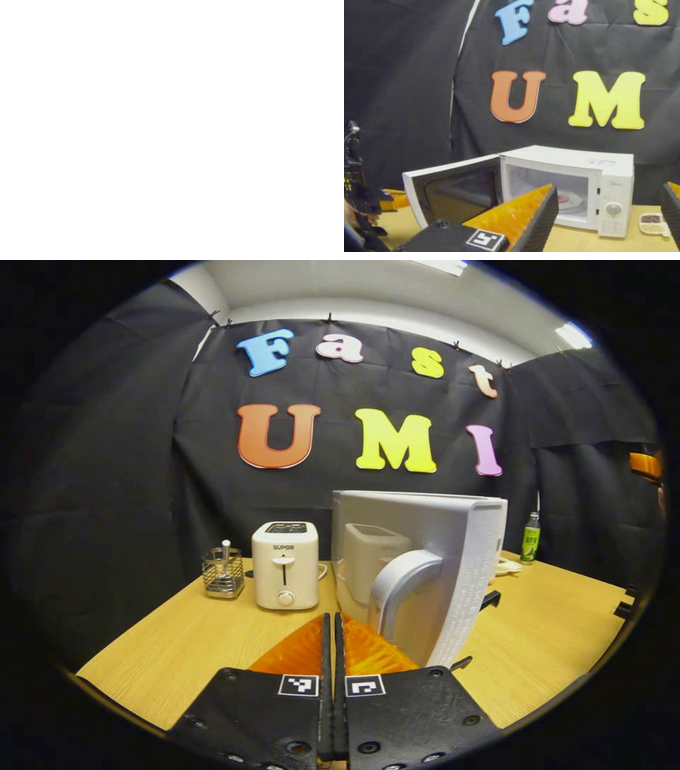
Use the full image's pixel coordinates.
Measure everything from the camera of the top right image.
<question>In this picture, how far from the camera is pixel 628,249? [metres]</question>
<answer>About 0.41m.</answer>
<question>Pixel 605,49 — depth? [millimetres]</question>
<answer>Depth: 835mm.</answer>
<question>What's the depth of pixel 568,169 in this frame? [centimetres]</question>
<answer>It's roughly 56cm from the lens.</answer>
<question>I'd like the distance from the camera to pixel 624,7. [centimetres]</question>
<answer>Somewhere near 78cm.</answer>
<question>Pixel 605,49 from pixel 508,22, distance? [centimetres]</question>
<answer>It comes to 58cm.</answer>
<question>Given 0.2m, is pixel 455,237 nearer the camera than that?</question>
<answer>Yes.</answer>
